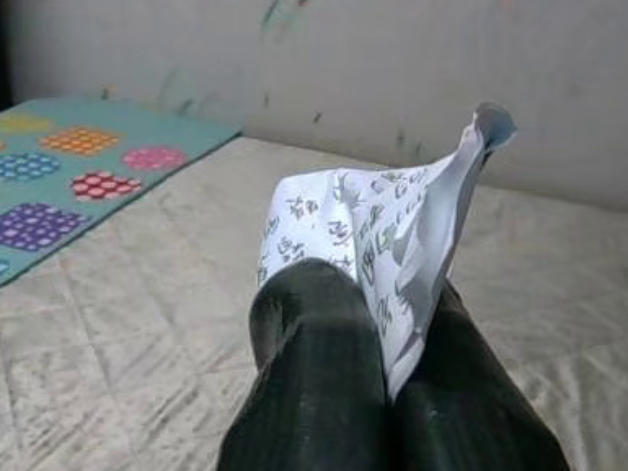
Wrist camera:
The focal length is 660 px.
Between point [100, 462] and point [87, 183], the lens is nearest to point [100, 462].
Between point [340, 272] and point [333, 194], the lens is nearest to point [340, 272].
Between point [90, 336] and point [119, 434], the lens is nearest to point [119, 434].
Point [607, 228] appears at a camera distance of 1.219 metres.
